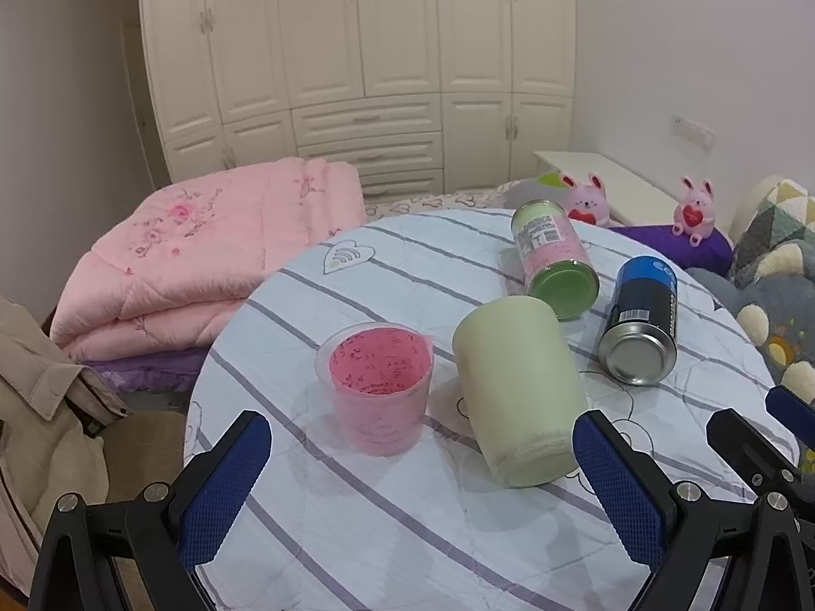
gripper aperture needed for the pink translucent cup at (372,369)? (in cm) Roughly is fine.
6cm
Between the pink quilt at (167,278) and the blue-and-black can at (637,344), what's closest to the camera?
The blue-and-black can
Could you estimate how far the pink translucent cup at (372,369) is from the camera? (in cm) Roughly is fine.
25cm
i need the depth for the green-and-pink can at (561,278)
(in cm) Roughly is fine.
30cm
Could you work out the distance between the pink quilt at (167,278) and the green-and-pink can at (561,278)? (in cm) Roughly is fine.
82cm
